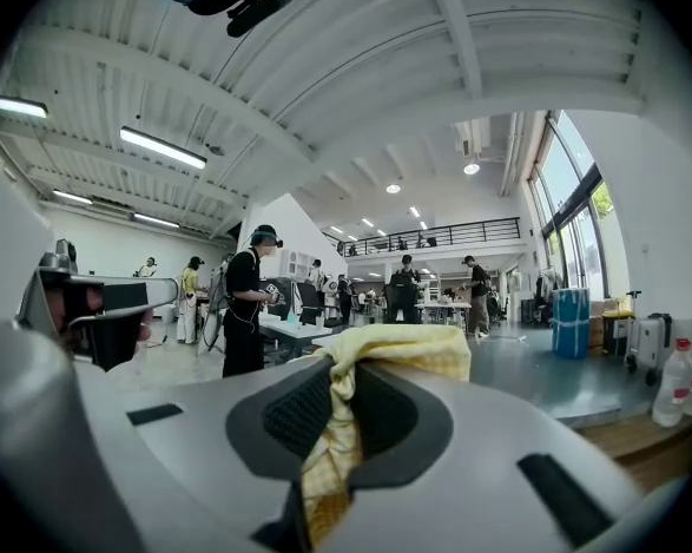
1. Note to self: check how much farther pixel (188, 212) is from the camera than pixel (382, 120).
Approximately 2.03 meters.
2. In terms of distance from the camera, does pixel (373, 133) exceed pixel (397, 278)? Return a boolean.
False
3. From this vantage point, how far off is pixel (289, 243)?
Approximately 4.53 meters.
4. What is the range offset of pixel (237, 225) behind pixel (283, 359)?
Approximately 2.35 meters.
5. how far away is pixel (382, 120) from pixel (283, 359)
Approximately 2.77 meters.
